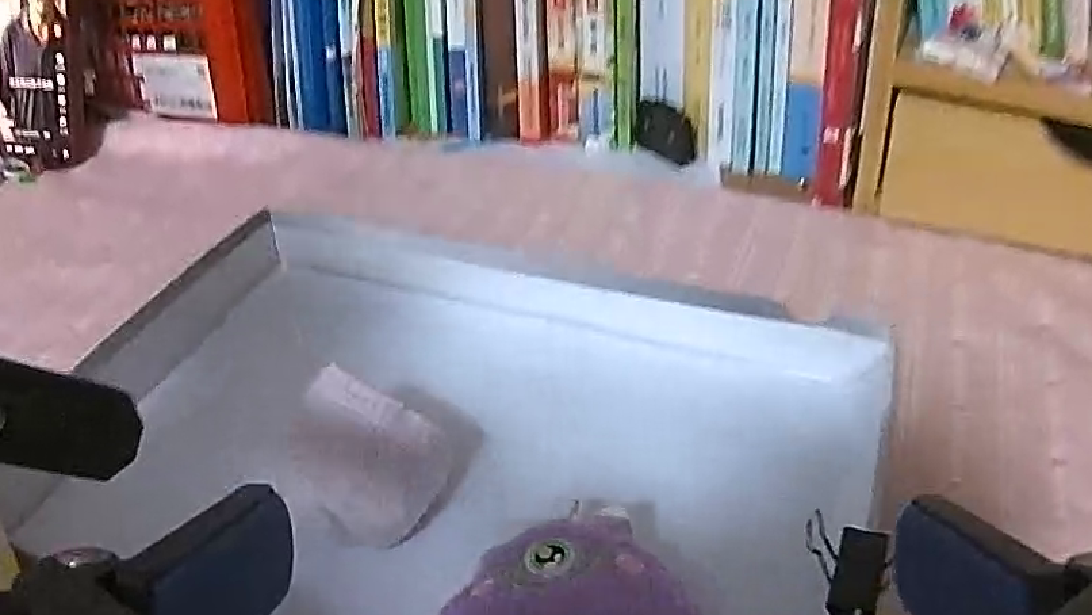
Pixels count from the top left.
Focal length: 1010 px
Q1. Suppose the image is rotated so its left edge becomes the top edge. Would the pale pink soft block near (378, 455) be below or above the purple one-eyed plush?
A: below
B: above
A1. B

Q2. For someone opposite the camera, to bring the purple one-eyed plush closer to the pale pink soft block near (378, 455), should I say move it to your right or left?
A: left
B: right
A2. B

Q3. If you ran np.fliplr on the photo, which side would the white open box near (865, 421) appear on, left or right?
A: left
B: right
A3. A

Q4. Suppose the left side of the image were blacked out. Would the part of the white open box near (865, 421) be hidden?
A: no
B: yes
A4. A

